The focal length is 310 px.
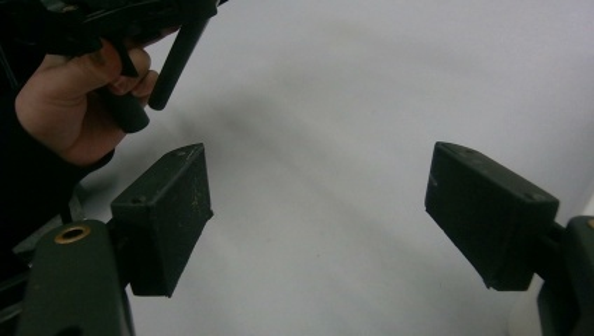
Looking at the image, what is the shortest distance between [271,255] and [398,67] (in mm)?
220

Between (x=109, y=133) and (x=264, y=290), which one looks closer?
(x=264, y=290)

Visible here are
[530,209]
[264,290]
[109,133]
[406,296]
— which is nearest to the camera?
[530,209]

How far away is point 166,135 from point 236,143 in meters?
0.091

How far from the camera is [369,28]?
1.195ft

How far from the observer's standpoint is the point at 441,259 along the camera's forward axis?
0.175 meters

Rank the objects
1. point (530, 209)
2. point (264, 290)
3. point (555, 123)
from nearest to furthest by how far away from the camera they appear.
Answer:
point (530, 209) → point (264, 290) → point (555, 123)

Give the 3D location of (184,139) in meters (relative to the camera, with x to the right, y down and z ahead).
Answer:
(-0.115, -0.029, 0.311)

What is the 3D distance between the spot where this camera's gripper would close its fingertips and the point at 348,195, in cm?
11.2

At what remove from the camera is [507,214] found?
0.071 metres

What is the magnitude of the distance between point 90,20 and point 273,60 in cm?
24.0

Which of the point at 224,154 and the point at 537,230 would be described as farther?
the point at 224,154

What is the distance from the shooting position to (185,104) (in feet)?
1.164

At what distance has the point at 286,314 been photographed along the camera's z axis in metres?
0.178

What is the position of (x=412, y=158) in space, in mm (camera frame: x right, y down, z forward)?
(86, -7, 227)

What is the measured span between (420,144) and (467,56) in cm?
12.2

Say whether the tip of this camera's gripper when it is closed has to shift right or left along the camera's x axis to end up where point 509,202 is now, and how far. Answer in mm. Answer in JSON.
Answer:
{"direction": "right", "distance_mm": 41}

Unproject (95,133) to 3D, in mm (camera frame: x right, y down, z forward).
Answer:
(-166, -28, 250)

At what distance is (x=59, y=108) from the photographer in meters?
0.205

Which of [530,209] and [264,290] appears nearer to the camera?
[530,209]

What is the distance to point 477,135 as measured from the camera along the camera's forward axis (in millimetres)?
225

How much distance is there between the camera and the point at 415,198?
0.673ft

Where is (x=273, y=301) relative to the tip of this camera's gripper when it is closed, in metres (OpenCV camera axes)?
(-0.023, 0.075, 0.072)

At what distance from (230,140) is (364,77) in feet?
0.482

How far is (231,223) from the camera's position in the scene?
9.03 inches

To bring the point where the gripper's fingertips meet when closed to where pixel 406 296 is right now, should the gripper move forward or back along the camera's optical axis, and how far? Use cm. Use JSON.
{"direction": "forward", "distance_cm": 5.5}

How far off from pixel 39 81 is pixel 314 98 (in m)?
0.213
